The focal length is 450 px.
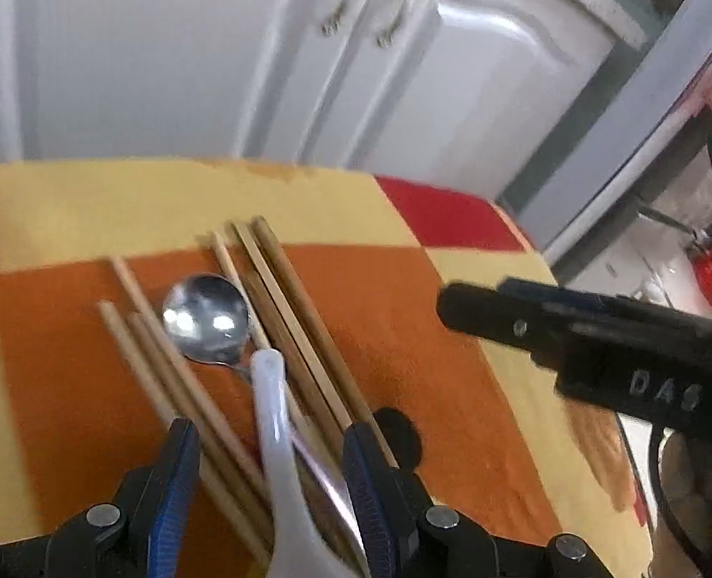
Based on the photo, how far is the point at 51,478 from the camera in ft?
0.439

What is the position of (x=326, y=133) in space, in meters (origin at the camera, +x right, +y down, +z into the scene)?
(-0.035, -0.216, 0.590)

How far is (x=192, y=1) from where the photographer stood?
360mm

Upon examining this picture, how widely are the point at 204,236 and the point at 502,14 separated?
0.515 meters

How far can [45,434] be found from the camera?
0.467 feet

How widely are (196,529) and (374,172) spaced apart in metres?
0.620

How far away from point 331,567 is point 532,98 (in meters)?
0.729

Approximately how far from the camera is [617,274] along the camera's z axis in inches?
67.74

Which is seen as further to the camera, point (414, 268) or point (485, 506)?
point (414, 268)

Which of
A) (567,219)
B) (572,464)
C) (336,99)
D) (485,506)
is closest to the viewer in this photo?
(485,506)

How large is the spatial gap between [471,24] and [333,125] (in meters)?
0.241

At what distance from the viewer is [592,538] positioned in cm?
23.4

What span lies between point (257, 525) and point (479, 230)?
0.948 ft

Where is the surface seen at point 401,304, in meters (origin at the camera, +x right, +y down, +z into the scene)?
(0.028, 0.009, 0.272)

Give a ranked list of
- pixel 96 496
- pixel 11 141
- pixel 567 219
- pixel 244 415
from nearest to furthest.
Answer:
pixel 96 496, pixel 244 415, pixel 11 141, pixel 567 219

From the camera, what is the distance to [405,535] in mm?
75

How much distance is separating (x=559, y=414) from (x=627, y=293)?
175.3cm

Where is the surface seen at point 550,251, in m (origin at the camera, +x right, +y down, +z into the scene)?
(0.413, -0.084, 0.874)

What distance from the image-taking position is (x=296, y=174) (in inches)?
11.81

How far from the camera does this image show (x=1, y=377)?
14.5 cm

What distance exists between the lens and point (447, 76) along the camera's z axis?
56.7cm

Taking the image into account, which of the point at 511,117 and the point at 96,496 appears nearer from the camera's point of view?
the point at 96,496
